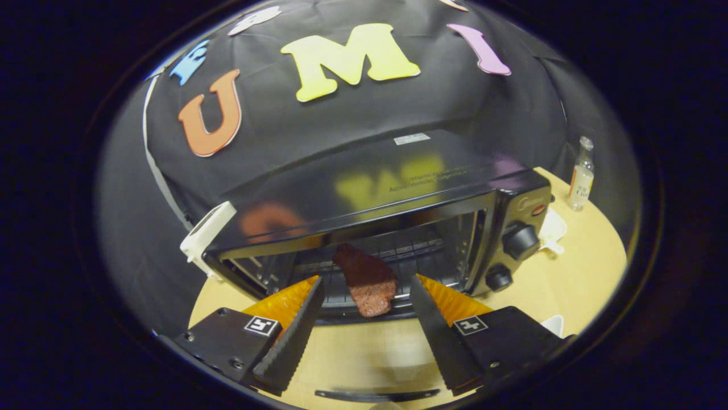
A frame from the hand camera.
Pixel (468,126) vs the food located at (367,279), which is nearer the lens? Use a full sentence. Measured from the camera, the closer of pixel (468,126) and the food located at (367,279) is the food located at (367,279).
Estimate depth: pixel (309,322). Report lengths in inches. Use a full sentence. Measured from the camera, pixel (309,322) is 3.7 inches away.
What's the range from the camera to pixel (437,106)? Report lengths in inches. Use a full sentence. The camera sees pixel (437,106) at a depth of 17.2 inches.
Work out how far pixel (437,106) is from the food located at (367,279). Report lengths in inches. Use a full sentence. The distance separating pixel (437,106) and the food located at (367,279) is roughly 21.2 inches.
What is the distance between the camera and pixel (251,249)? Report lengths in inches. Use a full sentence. Along the camera's viewing axis, pixel (251,249) is 4.7 inches out.
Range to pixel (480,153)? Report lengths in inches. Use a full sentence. Measured from the camera, pixel (480,153) is 5.9 inches away.
